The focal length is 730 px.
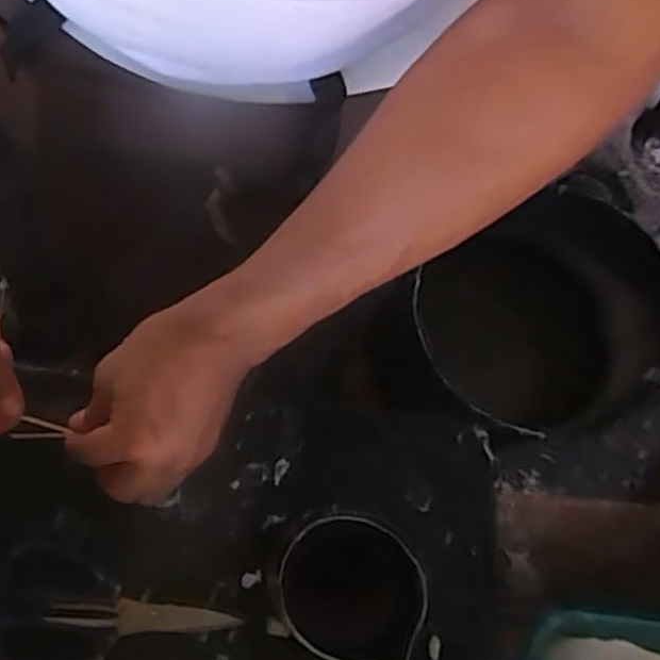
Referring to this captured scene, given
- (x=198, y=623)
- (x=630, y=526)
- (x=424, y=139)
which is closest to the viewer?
(x=424, y=139)

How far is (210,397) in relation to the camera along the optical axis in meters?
0.419

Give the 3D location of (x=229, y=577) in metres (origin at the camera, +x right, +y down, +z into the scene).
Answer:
(-0.072, 0.171, 0.492)

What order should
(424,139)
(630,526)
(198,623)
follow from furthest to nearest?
(630,526), (198,623), (424,139)

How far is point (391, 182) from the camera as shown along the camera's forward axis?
1.232 feet

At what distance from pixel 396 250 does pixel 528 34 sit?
109mm

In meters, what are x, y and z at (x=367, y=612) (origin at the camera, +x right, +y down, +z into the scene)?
(0.019, 0.182, 0.479)

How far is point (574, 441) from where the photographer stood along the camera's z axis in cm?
150.4

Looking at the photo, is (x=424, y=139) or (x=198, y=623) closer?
(x=424, y=139)

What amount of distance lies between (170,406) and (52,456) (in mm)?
151

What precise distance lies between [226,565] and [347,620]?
0.086m

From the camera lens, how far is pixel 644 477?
55.31 inches

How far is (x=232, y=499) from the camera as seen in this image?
0.505 metres

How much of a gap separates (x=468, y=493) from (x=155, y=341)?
9.56 inches

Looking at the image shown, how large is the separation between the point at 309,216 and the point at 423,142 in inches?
2.82

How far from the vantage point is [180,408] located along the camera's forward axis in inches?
15.86

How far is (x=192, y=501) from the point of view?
502mm

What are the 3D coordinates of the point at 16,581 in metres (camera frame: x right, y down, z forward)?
(-0.218, 0.177, 0.467)

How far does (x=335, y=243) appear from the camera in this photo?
1.273 feet

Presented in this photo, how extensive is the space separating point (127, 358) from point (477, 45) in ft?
0.791

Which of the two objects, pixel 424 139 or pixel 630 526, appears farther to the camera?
pixel 630 526

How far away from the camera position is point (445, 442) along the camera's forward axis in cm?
53.6
